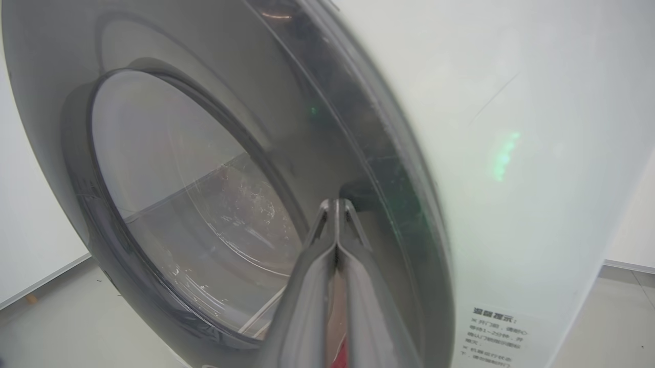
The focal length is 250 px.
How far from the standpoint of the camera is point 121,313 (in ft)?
2.278

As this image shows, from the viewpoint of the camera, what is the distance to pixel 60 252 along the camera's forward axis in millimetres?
761

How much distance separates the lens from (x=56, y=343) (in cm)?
61.9

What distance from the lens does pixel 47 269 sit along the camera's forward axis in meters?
0.738

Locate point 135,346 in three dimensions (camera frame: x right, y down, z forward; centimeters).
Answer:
(-47.2, 35.7, 59.7)

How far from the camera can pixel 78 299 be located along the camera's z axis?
0.757 m

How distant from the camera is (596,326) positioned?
512 mm

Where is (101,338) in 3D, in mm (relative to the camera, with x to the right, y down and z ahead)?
(-589, 356, 626)

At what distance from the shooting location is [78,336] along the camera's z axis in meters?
0.634

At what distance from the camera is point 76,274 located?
0.862 m

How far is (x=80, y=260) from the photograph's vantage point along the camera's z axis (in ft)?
2.659
